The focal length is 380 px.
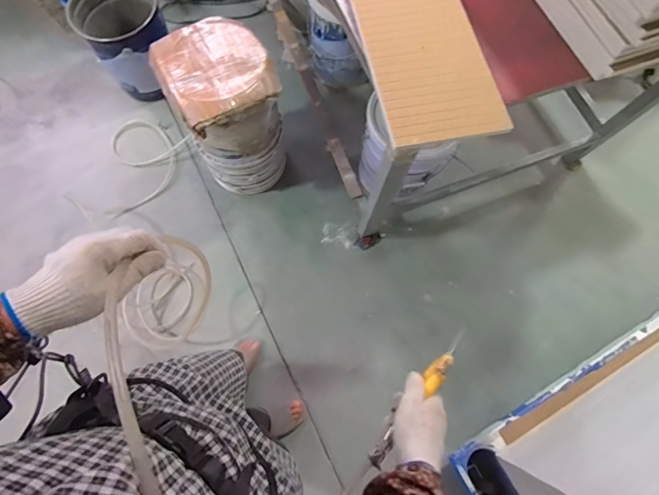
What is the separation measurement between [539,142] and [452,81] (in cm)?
80.1

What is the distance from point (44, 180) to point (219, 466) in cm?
144.5

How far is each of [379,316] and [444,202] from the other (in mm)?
481

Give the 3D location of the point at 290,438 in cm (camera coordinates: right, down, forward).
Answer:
(-12.2, 56.9, 120.5)

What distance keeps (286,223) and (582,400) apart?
0.99 meters

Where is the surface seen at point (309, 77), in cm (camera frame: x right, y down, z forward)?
(-7.0, -57.0, 124.0)

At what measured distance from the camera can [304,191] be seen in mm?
1372

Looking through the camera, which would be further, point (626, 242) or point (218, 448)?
point (626, 242)

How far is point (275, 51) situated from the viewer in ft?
5.27

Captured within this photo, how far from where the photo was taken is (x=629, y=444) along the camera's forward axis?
80.7 centimetres

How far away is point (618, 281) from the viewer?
4.067ft

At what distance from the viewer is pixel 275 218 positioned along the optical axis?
1.36 meters

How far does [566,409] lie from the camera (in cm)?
106.2

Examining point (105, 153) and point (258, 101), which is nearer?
point (258, 101)

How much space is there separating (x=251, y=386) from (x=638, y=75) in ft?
5.87

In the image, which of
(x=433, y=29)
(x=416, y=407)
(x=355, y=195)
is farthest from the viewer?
(x=355, y=195)

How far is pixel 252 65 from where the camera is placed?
3.011 feet

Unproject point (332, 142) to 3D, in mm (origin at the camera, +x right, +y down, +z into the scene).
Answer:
(8, -338, 1206)

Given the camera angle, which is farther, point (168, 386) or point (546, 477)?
point (546, 477)

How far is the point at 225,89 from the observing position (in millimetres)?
904

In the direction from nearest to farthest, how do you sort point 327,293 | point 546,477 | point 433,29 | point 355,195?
point 433,29 → point 546,477 → point 355,195 → point 327,293

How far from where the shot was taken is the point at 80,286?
0.37 m

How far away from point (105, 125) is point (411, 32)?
123.1 centimetres
